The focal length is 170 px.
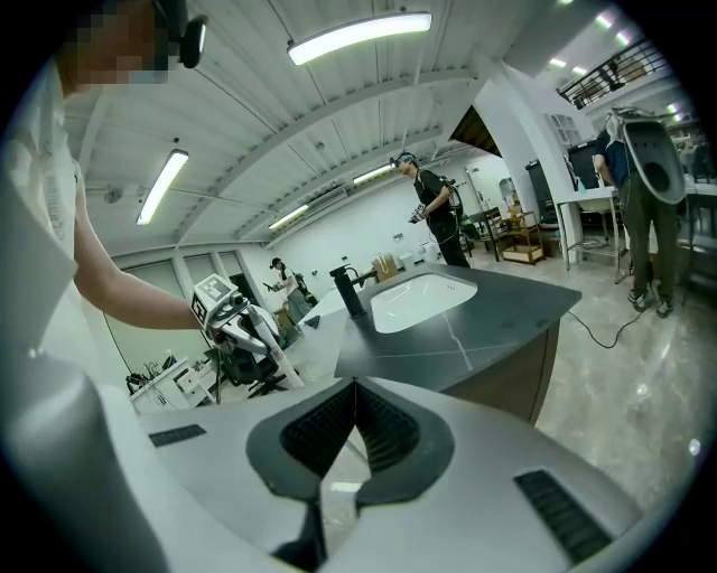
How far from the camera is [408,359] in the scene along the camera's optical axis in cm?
26.7

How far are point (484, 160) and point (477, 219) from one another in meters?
3.266

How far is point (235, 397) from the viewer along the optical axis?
5.637 feet

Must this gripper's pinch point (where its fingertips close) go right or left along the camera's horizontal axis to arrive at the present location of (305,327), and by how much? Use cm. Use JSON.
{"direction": "left", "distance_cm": 53.9}

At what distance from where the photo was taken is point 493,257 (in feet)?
8.303

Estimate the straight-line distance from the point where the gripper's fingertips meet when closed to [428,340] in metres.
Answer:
0.227

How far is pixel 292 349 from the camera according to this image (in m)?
2.639

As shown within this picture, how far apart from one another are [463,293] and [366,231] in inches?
174.86

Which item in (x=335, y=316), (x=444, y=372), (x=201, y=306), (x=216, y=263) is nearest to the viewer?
(x=444, y=372)

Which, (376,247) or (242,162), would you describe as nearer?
(242,162)

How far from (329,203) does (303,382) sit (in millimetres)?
4027

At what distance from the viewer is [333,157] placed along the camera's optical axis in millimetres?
2650

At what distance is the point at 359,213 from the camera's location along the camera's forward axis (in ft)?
14.475

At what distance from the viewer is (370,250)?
4628mm

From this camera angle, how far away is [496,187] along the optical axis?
363.7cm

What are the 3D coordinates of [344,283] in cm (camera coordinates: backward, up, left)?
(-55.0, 3.1, 4.8)

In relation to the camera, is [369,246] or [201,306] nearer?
[201,306]

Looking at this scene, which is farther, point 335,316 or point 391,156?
point 391,156

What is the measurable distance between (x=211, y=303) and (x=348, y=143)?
11.287 ft

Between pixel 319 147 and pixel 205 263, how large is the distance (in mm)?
3348

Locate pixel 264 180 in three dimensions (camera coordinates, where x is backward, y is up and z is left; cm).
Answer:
(-239.7, 195.6, 163.5)

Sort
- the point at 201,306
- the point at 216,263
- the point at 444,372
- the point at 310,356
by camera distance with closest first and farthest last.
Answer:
the point at 444,372
the point at 201,306
the point at 310,356
the point at 216,263

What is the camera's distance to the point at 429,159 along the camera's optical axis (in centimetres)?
361.7

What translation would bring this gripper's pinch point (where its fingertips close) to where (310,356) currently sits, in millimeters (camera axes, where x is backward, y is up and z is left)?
(-2054, -799, 645)

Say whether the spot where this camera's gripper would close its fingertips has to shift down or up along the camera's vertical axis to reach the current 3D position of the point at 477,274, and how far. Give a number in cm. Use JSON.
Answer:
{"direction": "up", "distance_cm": 11.0}

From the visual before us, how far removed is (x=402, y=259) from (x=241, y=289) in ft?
13.830

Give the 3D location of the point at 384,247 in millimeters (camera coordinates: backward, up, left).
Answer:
(-4601, 1268, -711)
